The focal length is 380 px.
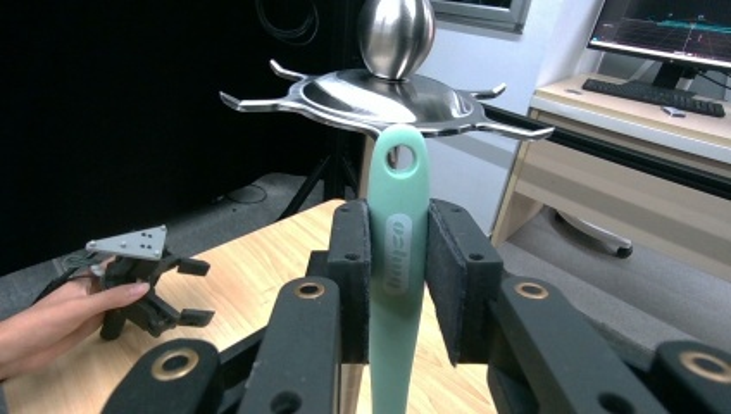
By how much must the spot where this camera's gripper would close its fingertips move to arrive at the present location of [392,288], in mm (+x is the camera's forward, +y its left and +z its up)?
(1, 1, -18)

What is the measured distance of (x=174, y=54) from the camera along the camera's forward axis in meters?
1.46

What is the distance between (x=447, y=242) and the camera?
84mm

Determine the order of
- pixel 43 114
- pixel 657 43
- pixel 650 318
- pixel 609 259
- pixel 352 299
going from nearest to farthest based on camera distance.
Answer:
1. pixel 352 299
2. pixel 43 114
3. pixel 657 43
4. pixel 650 318
5. pixel 609 259

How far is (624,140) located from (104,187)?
190.5 centimetres

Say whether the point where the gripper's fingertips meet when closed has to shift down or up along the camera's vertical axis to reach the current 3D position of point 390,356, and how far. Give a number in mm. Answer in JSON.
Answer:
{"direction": "down", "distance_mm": 46}

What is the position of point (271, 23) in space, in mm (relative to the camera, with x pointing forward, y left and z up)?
(1709, 427, 840)

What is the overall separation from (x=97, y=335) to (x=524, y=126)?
1117 mm

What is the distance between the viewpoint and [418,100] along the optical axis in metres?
0.14

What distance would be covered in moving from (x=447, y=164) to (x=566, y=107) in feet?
1.86

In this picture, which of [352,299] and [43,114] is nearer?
[352,299]

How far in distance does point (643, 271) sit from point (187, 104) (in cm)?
216.7

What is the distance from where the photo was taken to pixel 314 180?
1.75 m

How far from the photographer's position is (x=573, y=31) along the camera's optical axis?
136.8 cm

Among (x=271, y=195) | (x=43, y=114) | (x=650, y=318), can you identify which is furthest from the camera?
(x=271, y=195)

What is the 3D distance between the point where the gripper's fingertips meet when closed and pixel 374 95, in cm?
5.7

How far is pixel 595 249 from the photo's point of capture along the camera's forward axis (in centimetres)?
183.5

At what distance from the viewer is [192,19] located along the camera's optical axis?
144.9 cm

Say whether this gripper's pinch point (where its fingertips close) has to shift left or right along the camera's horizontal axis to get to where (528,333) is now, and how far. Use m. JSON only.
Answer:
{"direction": "right", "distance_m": 0.016}

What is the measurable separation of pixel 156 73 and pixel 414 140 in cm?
164.6

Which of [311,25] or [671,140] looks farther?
[311,25]

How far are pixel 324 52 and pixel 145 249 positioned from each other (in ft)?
5.94

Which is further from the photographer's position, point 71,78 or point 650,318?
point 650,318

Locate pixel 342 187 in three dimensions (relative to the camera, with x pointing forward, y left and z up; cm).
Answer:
(183.8, 11.0, 9.5)

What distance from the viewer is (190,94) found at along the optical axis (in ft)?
5.16

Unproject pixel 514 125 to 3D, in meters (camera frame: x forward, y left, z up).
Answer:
(1.135, -0.455, 0.247)

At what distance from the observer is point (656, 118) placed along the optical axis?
3.783 feet
